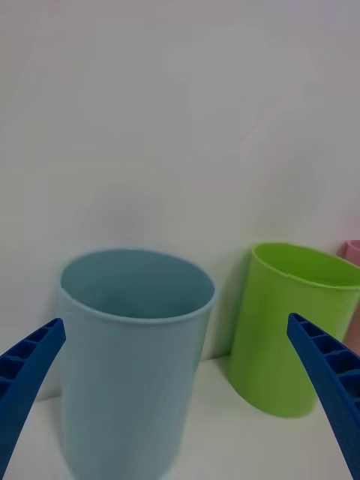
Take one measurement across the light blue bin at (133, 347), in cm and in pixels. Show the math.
Actual size ≈ 13.3 cm
Edges: (64, 364), (197, 364)
Size in the image = 197 − 64 = 133 px
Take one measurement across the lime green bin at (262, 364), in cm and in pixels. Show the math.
Actual size ≈ 26.2 cm
Edges: (276, 415), (310, 248)
Size in the image = √((310 − 276)² + (415 − 248)²) = 170 px
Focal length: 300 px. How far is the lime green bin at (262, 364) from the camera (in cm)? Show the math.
Depth = focal length × actual size ÷ size in the image = 300 × 26.2 ÷ 170 = 46.2 cm
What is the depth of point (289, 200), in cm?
48.0
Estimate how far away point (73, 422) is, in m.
0.299
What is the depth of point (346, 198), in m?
0.537
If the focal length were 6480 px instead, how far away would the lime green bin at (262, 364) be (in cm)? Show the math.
Depth = focal length × actual size ÷ size in the image = 6480 × 26.2 ÷ 170 = 998.7 cm
